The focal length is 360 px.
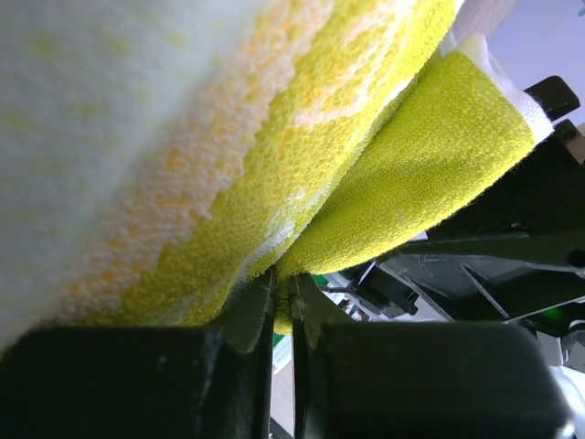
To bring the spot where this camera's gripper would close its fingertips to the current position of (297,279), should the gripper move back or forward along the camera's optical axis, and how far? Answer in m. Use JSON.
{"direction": "back", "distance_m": 0.034}

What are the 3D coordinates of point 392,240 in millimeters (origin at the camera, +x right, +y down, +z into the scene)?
(37, 7, 132)

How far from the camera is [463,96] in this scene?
0.111 meters

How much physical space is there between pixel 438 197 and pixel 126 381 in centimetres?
11.5

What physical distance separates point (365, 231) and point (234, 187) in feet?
0.220

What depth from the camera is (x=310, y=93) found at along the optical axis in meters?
0.078

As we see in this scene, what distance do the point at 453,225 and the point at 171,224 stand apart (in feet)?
0.621

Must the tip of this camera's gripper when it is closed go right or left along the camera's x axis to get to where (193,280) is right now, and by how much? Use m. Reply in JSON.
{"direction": "left", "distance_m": 0.021}

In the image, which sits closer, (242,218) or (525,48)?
(242,218)

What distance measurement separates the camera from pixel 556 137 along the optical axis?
0.640 ft

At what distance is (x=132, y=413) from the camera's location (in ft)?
0.095

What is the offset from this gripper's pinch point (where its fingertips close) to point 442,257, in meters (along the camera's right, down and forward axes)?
(0.067, -0.003, 0.004)

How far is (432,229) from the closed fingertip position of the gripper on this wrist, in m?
0.117

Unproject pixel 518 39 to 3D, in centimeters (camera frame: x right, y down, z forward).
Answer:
(37.4, -30.1, 58.8)

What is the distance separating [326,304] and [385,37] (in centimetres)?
6.6

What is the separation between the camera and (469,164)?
11.8 centimetres

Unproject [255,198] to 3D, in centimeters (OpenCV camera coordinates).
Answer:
(-0.9, -0.6, 8.8)

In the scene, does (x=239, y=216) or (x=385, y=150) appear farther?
(x=385, y=150)

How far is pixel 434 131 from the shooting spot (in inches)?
4.63

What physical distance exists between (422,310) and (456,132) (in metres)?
0.400

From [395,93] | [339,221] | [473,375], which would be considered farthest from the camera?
[339,221]

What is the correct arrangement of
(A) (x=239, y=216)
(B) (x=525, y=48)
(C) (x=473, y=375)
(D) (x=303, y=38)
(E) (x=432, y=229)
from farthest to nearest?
(B) (x=525, y=48)
(E) (x=432, y=229)
(A) (x=239, y=216)
(D) (x=303, y=38)
(C) (x=473, y=375)

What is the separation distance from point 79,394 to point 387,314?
19.36 inches

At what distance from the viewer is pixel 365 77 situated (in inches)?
3.48

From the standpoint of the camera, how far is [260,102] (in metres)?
0.070

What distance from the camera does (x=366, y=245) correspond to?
134mm

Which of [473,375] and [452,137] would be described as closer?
[473,375]
